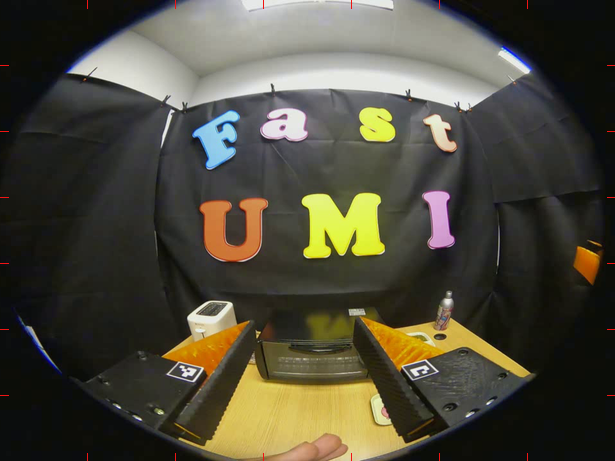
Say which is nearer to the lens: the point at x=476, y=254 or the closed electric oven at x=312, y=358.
the closed electric oven at x=312, y=358
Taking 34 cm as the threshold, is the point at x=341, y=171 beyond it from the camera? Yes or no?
yes
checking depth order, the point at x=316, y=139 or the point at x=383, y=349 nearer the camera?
the point at x=383, y=349
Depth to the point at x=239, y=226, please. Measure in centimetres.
80.2 cm
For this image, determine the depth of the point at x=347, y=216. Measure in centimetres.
81.5 cm
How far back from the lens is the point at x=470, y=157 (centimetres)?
76.0 cm
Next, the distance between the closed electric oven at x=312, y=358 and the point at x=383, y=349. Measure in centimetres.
40.4 cm
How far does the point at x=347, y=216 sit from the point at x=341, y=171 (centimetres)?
22.0 cm
